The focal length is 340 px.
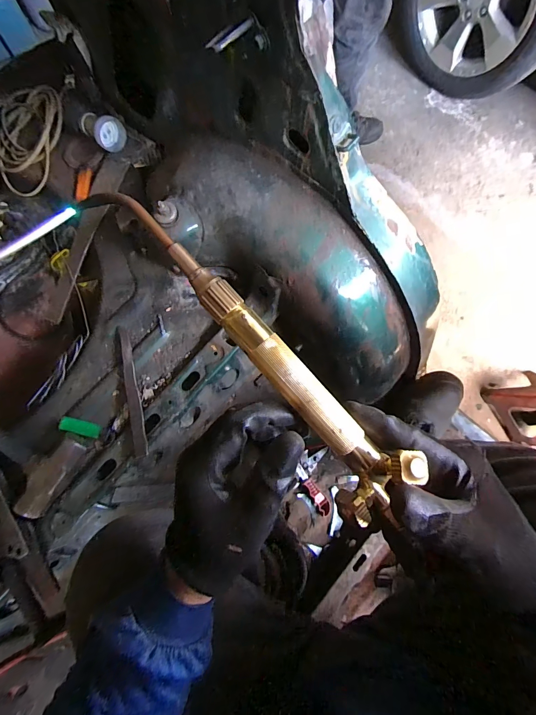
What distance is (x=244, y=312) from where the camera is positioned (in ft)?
0.821

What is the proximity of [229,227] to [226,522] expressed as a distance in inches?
16.93

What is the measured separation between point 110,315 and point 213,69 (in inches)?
16.66

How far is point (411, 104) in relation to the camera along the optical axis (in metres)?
1.676

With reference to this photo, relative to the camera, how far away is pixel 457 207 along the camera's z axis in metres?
1.501

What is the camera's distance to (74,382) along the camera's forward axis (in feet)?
2.059

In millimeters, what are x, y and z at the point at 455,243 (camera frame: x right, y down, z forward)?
(790, -481, 1452)

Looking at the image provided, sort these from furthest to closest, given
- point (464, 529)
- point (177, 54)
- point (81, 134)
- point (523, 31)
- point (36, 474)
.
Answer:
point (523, 31) > point (81, 134) > point (36, 474) > point (177, 54) > point (464, 529)

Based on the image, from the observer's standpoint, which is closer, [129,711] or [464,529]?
[464,529]

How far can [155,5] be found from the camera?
45.5 centimetres

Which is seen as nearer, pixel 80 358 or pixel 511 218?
pixel 80 358

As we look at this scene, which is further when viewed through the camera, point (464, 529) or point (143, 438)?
point (143, 438)

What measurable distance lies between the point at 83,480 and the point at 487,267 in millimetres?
1630

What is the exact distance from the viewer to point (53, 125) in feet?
2.262

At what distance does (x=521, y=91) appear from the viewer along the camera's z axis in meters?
1.609

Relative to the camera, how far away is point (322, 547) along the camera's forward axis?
2.672ft

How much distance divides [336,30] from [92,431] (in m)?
1.491

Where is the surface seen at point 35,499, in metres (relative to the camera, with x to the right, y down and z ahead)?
(-0.375, 0.229, 0.555)

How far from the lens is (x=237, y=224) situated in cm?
52.1

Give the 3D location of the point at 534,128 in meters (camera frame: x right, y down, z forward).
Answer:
(1.251, -1.074, 1.613)

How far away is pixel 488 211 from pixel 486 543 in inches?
67.25

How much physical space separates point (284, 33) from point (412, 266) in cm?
36.0

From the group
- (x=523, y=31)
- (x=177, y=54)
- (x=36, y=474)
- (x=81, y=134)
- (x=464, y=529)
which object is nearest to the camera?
(x=464, y=529)
